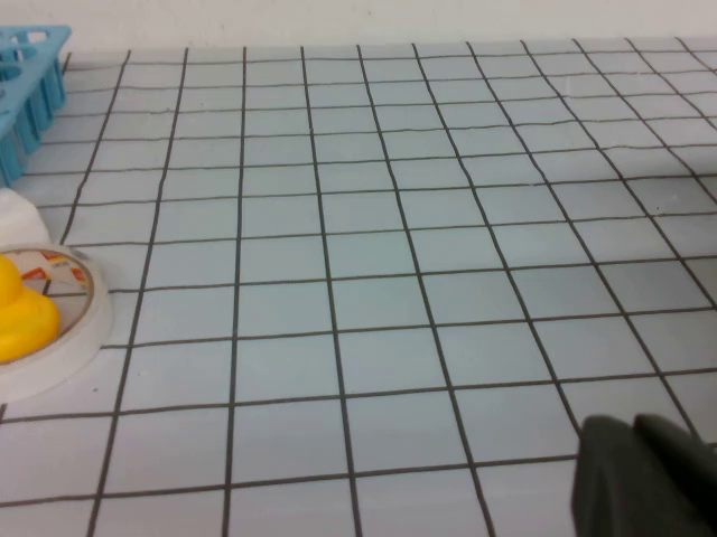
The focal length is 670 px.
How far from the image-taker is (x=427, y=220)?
0.41 metres

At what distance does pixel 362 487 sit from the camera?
0.27m

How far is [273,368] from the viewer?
0.31 meters

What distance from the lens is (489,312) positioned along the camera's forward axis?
1.135 ft

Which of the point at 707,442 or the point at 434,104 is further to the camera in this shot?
the point at 434,104

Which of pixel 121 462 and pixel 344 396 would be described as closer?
pixel 121 462

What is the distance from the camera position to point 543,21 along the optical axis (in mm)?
605

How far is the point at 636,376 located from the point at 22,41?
17.69 inches

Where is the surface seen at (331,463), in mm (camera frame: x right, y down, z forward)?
(-8, 76, 275)

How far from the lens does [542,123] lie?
1.639ft

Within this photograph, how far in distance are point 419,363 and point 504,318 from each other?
0.182ft

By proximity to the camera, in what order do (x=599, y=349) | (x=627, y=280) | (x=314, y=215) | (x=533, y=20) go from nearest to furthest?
(x=599, y=349)
(x=627, y=280)
(x=314, y=215)
(x=533, y=20)

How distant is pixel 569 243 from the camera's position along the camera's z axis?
392mm

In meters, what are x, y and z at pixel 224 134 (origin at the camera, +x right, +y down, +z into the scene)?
(-0.087, -0.099, 0.472)

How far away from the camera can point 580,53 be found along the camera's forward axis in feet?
1.96

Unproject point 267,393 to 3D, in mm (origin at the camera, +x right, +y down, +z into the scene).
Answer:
(-37, 52, 301)

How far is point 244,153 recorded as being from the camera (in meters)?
0.45

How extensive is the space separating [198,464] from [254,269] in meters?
0.12

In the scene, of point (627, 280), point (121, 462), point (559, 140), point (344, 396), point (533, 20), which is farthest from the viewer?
point (533, 20)

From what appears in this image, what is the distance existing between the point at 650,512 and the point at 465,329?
0.837 ft

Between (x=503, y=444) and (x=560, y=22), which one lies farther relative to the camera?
(x=560, y=22)

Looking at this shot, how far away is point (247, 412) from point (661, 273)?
23.8cm

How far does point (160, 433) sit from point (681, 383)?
234 mm
